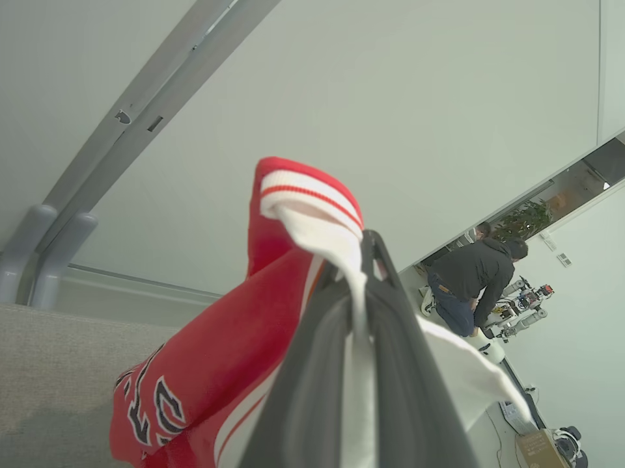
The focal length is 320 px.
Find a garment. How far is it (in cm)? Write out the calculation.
Location: (474, 268)
Edge pixels: (456, 296), (510, 253)
Size in the image = √((510 - 456)² + (296 - 253)²) = 69 px
Actual size ≈ 53.4 cm
Distance from the camera = focal length × actual size / size in the image = 320 × 53.4 / 69 = 247.7 cm
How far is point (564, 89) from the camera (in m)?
0.757
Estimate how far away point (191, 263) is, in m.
0.806
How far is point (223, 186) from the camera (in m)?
0.655
